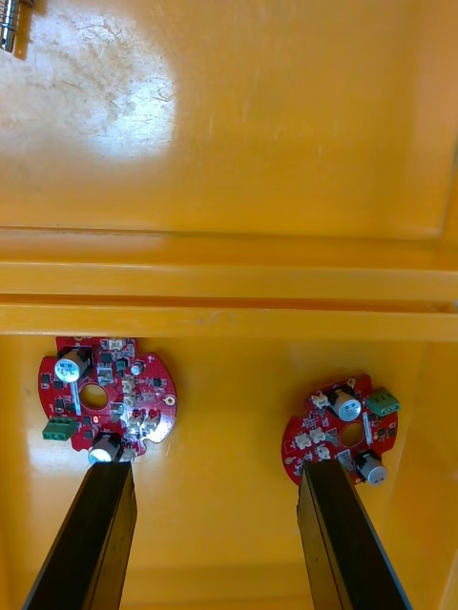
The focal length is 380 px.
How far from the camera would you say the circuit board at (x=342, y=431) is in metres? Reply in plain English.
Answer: Depth: 0.26 meters.
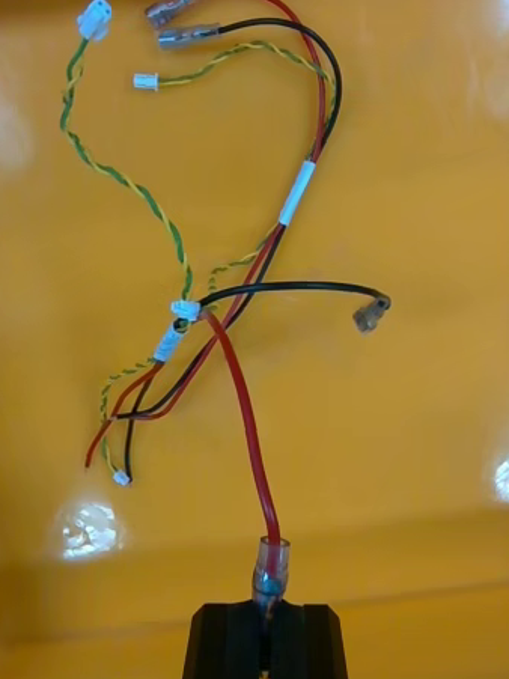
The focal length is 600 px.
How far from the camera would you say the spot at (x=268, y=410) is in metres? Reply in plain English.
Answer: Depth: 0.24 meters.
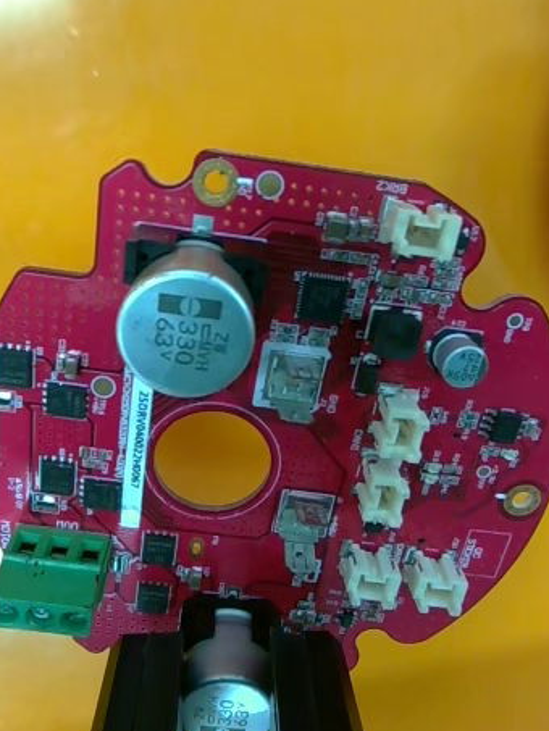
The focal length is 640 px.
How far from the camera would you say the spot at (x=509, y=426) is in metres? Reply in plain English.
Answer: Depth: 0.12 meters.
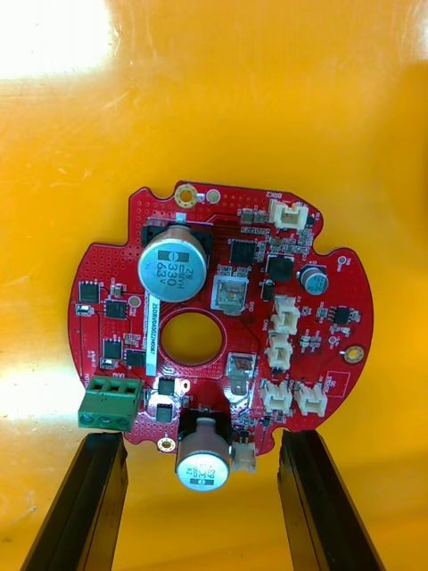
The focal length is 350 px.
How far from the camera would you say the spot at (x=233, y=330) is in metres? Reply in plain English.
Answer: Depth: 0.10 meters.
